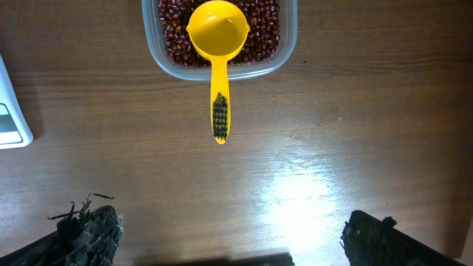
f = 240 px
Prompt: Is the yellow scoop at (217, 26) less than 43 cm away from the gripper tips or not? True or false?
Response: true

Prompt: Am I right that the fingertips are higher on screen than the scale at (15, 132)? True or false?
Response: false

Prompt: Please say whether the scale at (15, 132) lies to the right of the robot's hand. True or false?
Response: false

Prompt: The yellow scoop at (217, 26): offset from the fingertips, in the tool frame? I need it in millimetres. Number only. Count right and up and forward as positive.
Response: -21, 68, 228

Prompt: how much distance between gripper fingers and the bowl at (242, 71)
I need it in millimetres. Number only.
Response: 202

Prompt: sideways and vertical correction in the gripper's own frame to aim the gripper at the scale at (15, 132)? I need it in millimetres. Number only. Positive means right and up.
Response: -292, -60

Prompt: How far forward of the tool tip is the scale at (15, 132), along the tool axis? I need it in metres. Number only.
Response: 0.213

